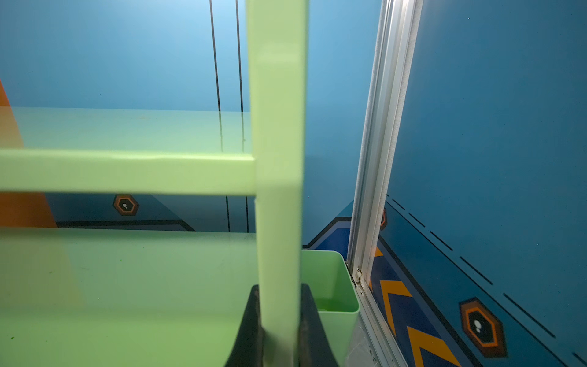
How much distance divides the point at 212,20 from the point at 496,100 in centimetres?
35.6

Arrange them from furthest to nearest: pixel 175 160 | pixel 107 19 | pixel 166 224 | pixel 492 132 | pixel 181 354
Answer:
pixel 166 224 → pixel 107 19 → pixel 492 132 → pixel 181 354 → pixel 175 160

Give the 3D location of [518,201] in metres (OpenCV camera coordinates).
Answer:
(0.191, 0.019, 0.169)

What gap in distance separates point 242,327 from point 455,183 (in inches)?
10.23

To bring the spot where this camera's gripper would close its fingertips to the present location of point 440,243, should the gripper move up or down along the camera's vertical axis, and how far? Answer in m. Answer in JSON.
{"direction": "down", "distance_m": 0.024}

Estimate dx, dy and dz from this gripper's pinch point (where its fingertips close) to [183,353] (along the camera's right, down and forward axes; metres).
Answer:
(-0.075, 0.072, 0.059)

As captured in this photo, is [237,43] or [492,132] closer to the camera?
[492,132]

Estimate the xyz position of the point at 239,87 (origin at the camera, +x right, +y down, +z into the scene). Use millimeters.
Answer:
(-77, -137, 338)

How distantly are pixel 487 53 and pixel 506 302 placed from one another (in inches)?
8.27

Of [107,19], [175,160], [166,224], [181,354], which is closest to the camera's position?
[175,160]

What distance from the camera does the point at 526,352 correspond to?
0.535 feet

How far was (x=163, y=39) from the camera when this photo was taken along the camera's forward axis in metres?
0.310

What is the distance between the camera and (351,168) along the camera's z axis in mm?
396

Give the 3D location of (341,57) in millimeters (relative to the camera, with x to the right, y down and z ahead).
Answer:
(89, -181, 332)

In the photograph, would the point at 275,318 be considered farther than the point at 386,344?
No

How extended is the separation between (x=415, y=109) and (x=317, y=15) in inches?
7.70

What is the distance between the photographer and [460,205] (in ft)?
0.725

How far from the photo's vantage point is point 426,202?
27.0cm

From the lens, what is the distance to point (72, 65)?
312mm

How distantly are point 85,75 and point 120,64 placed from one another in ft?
0.185

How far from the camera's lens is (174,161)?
55mm

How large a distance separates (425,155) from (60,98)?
1.805ft

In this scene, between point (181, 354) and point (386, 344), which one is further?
point (386, 344)

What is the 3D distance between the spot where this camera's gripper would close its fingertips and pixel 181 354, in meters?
0.121

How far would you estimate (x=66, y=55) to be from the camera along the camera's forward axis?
1.007 feet

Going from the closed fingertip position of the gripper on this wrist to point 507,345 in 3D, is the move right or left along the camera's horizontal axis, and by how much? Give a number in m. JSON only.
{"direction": "right", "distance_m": 0.190}

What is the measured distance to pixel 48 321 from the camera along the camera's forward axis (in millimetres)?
172
